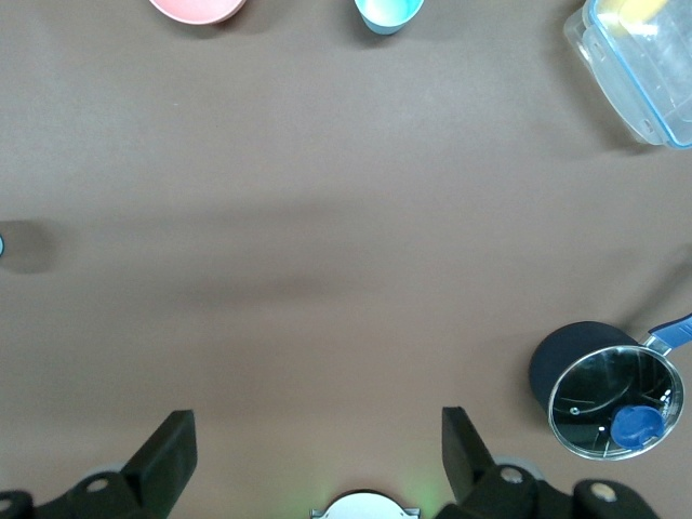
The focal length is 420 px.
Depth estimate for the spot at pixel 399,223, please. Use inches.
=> 22.5 inches
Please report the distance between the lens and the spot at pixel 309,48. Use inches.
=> 20.3 inches
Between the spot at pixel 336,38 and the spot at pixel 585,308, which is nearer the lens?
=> The spot at pixel 336,38
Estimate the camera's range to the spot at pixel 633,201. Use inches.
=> 21.7 inches
